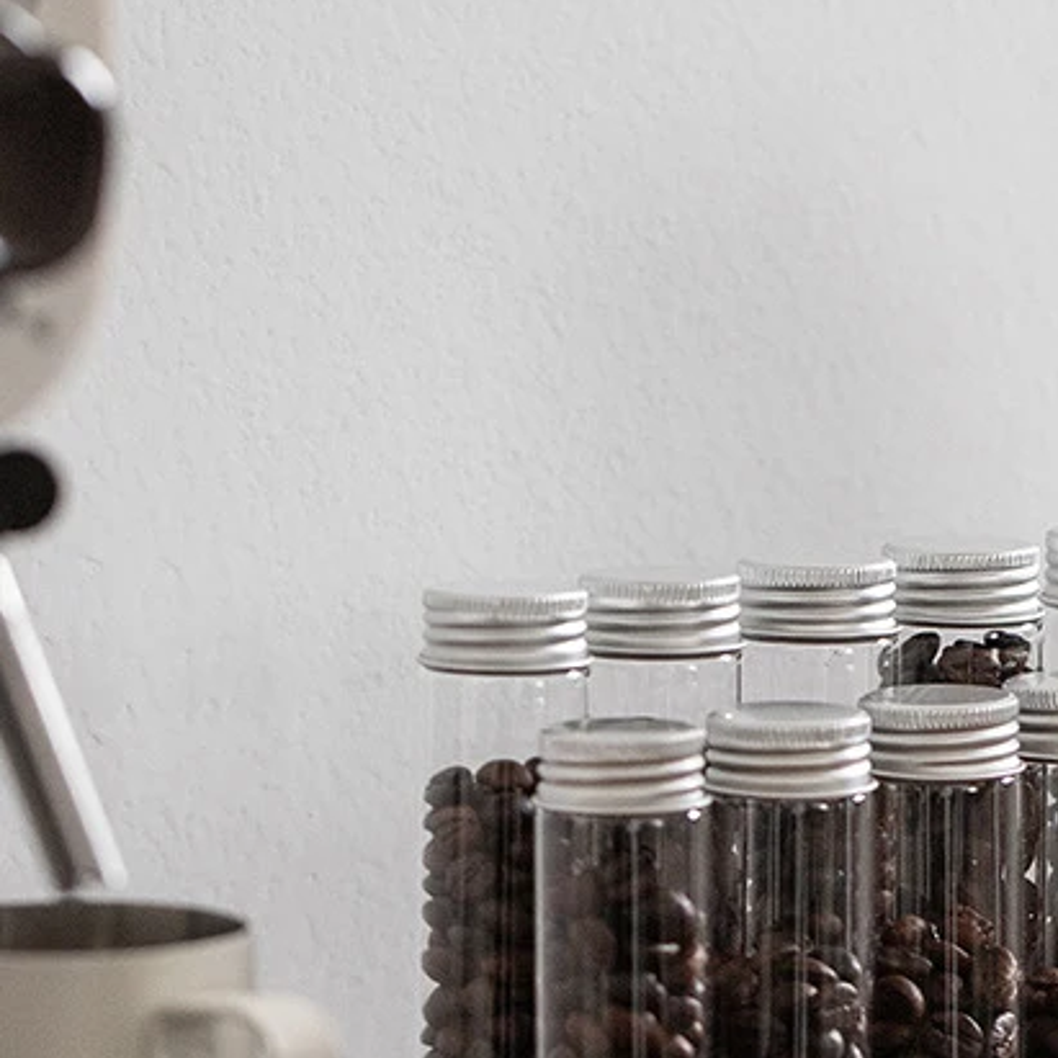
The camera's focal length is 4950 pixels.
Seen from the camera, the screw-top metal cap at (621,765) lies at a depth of 90.0 cm.
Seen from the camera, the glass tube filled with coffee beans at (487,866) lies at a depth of 93.4 cm.
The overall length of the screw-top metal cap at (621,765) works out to 3.0 cm.
